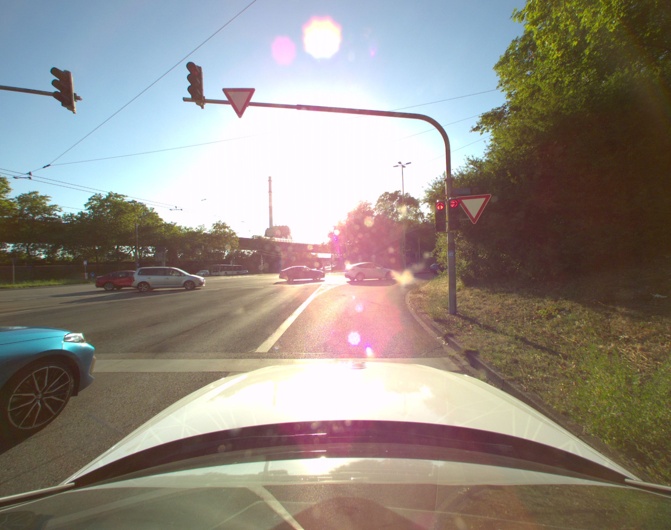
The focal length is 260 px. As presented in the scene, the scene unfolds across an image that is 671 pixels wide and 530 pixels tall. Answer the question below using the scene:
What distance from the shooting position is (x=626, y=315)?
13.9ft

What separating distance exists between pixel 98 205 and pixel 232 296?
63045 millimetres

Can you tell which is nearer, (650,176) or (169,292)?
(650,176)

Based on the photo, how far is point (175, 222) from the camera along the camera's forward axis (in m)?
66.4

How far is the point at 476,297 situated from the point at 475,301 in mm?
491

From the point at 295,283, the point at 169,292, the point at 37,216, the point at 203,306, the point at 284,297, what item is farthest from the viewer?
the point at 37,216

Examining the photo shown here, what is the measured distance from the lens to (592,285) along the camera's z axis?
570 centimetres

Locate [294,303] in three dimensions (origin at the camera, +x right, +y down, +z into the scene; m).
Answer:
(-1.63, 1.53, 10.46)

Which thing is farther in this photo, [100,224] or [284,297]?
[100,224]

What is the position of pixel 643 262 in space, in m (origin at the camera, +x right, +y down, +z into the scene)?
(6.95, -0.05, 5.67)

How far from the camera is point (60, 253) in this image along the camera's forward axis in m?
61.9

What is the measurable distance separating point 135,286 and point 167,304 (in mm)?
8697

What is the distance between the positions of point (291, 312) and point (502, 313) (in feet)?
19.7

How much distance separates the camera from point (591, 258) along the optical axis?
6.07 meters

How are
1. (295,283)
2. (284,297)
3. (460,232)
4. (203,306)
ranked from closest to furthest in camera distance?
(460,232)
(203,306)
(284,297)
(295,283)

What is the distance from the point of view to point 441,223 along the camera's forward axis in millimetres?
6801

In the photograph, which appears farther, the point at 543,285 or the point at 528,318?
the point at 543,285

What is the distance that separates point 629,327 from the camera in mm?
3924

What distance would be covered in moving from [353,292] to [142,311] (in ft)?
30.3

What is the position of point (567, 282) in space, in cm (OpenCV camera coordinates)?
(585, 44, 637)

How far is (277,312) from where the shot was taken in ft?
27.9

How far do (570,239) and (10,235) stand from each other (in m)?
84.1

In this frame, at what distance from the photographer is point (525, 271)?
7539 millimetres
